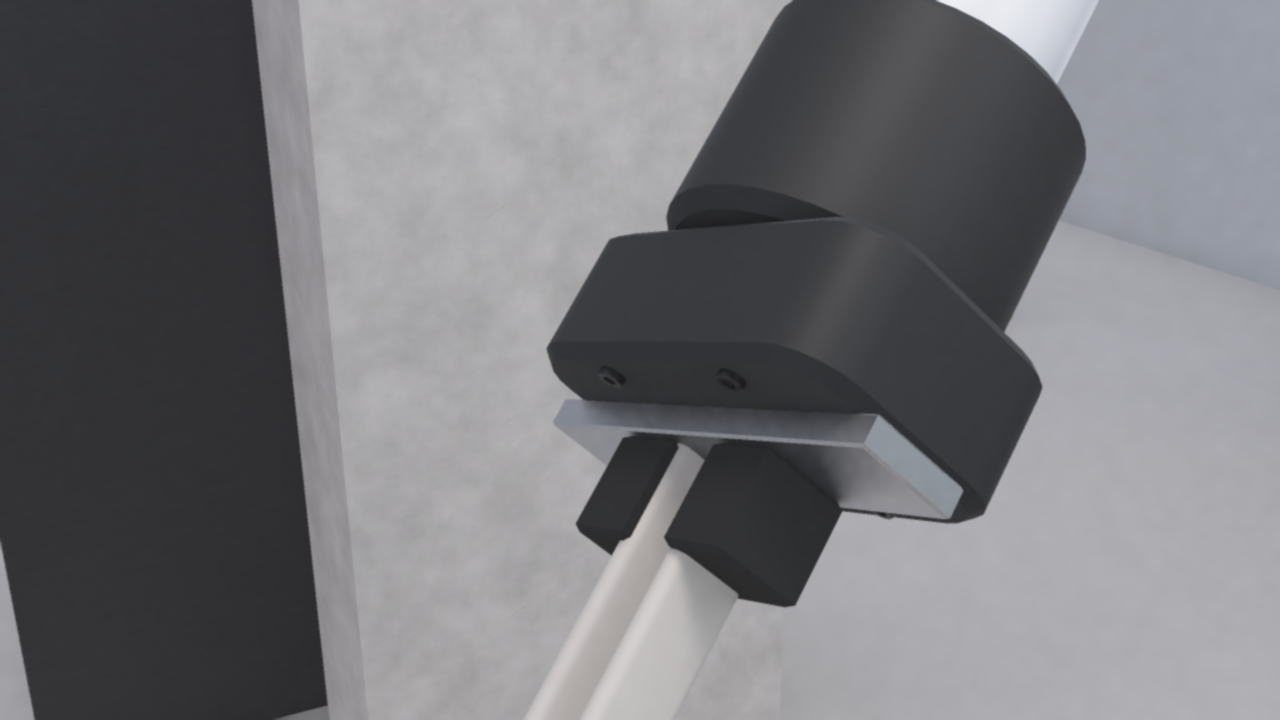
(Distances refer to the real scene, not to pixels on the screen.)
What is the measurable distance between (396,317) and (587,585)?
374 mm

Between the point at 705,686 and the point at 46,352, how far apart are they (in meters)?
0.774

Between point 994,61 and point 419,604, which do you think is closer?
point 994,61

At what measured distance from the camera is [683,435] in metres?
0.316

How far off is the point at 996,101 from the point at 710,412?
7.1 centimetres

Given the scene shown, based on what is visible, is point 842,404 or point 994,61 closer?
point 842,404

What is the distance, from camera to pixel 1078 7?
1.119 ft

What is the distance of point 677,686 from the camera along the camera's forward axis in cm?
30.1

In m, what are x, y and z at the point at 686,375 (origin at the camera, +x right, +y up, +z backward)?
(0.008, -0.003, -0.308)

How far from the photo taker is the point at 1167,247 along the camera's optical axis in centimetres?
346.7

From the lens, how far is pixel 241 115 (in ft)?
6.264

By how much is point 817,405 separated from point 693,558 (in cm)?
3.4

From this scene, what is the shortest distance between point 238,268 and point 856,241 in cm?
175.0

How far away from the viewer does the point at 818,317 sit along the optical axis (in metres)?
0.283

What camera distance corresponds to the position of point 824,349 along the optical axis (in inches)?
11.06

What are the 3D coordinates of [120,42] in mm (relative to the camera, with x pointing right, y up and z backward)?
(-512, 313, -1831)

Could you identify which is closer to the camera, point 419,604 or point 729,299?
point 729,299

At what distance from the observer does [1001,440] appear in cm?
30.0

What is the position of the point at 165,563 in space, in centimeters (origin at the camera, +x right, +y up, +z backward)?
(-53.0, -22.7, -207.8)

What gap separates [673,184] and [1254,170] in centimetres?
188.8

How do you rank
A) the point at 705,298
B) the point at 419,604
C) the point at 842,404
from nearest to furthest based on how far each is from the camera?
1. the point at 842,404
2. the point at 705,298
3. the point at 419,604

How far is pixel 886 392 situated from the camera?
0.934 ft

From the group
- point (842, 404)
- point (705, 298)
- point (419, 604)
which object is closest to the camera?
point (842, 404)
